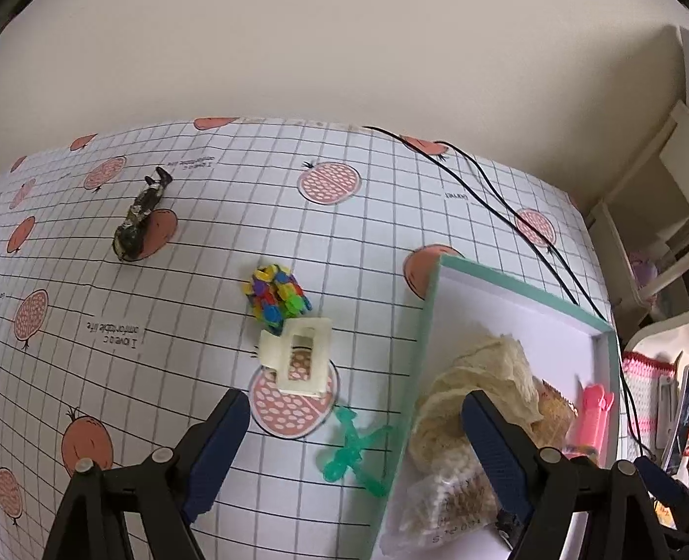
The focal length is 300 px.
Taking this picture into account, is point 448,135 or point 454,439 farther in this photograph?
point 448,135

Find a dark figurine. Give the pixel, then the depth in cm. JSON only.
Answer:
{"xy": [142, 216], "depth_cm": 23.9}

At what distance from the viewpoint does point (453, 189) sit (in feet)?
1.099

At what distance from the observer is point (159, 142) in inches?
13.30

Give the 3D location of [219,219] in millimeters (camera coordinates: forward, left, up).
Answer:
(277, 122, 62)

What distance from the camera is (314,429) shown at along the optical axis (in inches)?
7.63

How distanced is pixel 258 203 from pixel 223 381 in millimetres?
175

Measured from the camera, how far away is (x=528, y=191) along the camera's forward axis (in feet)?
1.179

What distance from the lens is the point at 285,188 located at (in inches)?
11.96

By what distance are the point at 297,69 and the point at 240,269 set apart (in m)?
0.296

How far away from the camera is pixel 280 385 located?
186mm

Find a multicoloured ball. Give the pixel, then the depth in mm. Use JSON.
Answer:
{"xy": [276, 297], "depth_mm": 210}

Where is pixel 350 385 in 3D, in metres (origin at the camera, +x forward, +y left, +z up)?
(0.213, -0.004, -0.077)

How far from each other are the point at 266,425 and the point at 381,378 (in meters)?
0.093

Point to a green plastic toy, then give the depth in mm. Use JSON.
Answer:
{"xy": [352, 446], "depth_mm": 185}

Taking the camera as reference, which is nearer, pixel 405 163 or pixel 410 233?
pixel 410 233

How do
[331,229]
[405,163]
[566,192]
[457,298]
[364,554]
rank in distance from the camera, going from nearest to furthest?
[364,554], [457,298], [331,229], [405,163], [566,192]

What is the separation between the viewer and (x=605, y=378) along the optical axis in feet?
0.725

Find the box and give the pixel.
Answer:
(418, 347)

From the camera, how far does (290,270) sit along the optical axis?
25.6cm

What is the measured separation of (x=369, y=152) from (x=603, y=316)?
36.0cm
